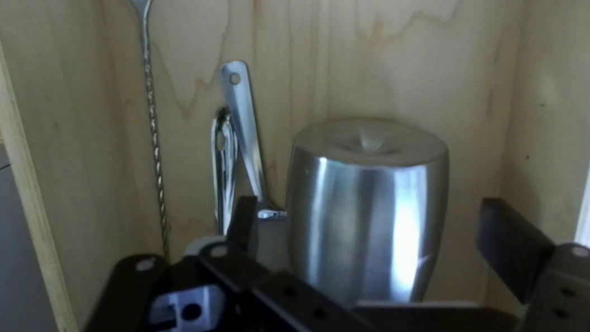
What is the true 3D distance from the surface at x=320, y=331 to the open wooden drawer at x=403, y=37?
about 19.5 cm

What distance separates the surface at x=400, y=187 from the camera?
about 18.9 cm

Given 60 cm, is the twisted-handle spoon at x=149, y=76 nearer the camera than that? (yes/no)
yes

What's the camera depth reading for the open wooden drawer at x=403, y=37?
about 23.3 cm

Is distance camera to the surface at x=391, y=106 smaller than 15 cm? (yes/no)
no

